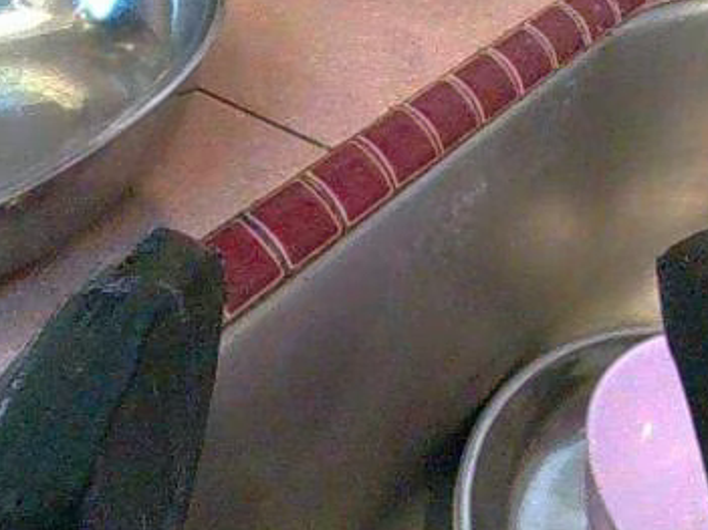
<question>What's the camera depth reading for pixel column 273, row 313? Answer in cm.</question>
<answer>18.9 cm</answer>
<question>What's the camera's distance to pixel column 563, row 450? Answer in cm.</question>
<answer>29.1 cm</answer>
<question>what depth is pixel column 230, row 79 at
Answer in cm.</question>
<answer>24.0 cm</answer>
